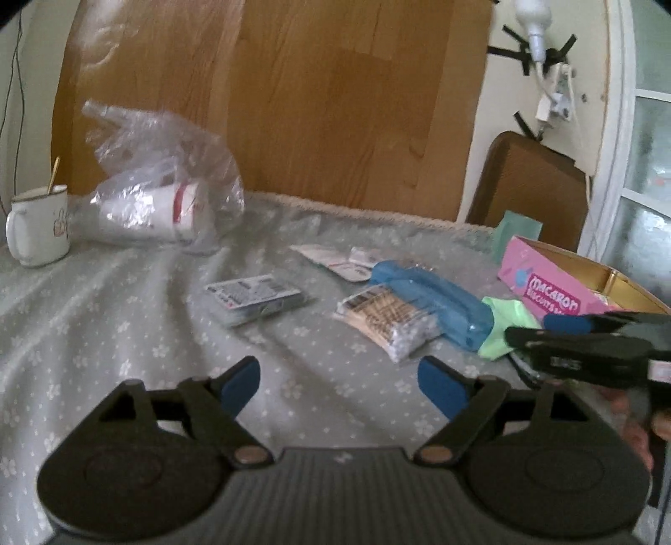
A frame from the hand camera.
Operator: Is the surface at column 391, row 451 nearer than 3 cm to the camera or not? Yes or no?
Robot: No
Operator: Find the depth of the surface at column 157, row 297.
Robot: Approx. 22.8 cm
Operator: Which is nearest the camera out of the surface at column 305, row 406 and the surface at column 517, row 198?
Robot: The surface at column 305, row 406
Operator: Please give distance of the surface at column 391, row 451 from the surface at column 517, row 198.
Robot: Approx. 60.6 cm
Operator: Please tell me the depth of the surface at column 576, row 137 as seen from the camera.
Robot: Approx. 51.0 cm
